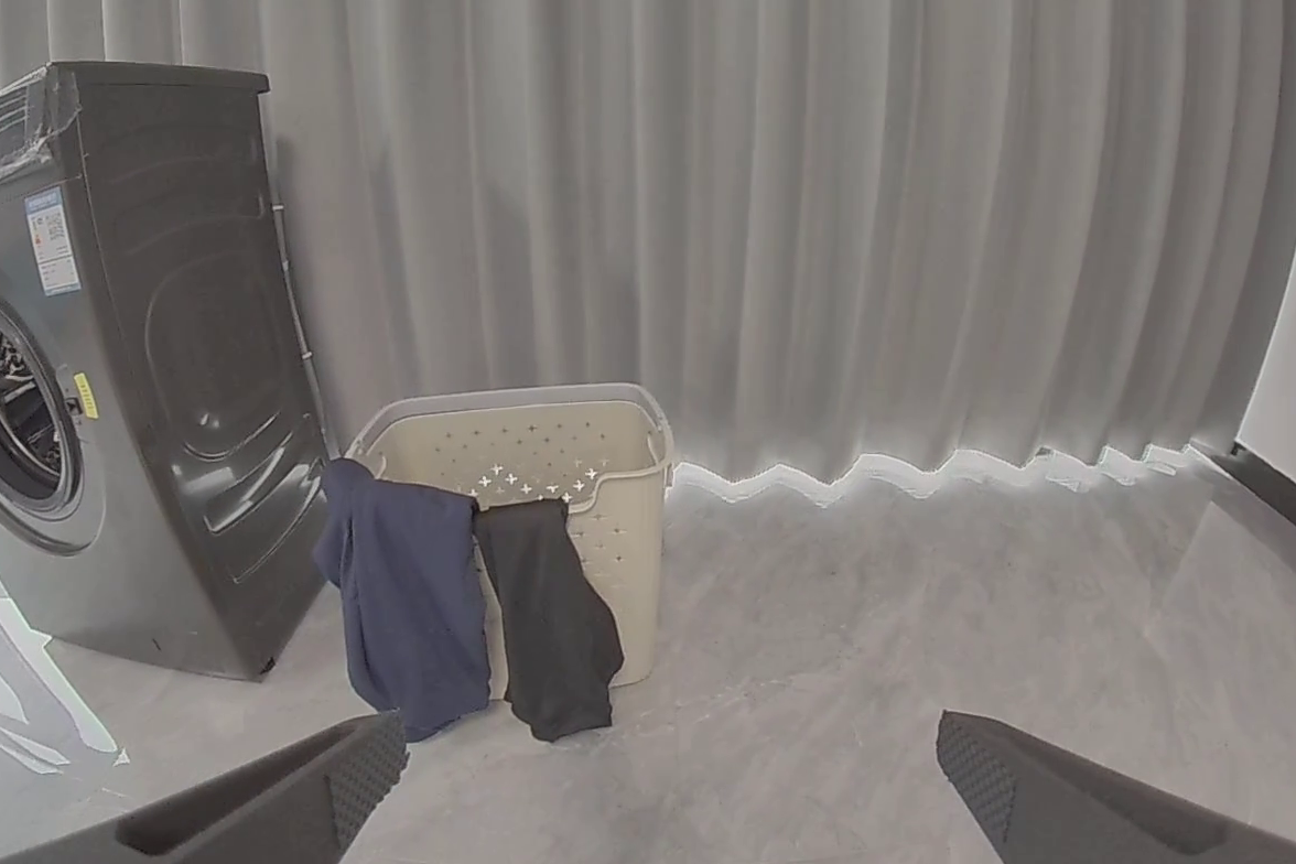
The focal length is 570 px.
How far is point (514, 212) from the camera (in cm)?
95.6
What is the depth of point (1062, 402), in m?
1.179
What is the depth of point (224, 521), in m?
0.667
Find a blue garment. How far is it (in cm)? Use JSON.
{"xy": [395, 547], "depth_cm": 54.0}
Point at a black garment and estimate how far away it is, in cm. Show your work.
Position in the image: (557, 623)
Edge pixels: (504, 627), (608, 607)
Size in the image = sqrt((608 - 504)**2 + (627 - 607)**2) = 106 px
Real size ~ 11.5 cm
Distance = focal length * real size / size in the image = 570 * 11.5 / 106 = 61.8 cm
